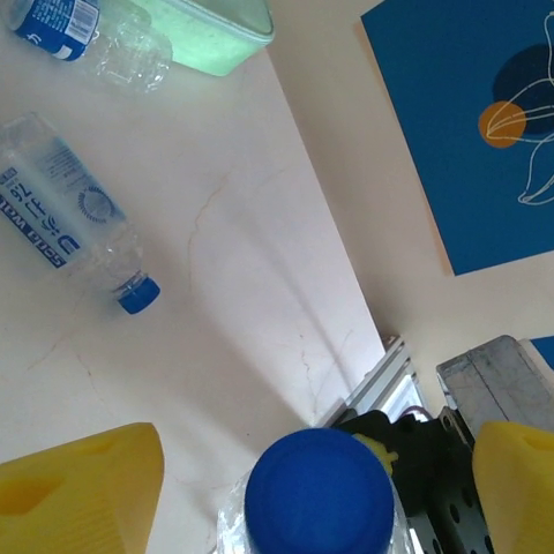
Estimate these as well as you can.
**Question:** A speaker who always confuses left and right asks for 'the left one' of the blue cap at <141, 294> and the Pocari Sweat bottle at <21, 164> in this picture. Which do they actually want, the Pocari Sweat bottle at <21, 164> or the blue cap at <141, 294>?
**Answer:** the blue cap

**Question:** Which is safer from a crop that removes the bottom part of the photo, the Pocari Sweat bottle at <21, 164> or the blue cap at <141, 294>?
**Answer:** the Pocari Sweat bottle

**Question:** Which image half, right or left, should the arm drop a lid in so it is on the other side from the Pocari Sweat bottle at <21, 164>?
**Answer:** right

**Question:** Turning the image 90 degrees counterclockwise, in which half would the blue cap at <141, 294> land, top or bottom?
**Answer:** bottom

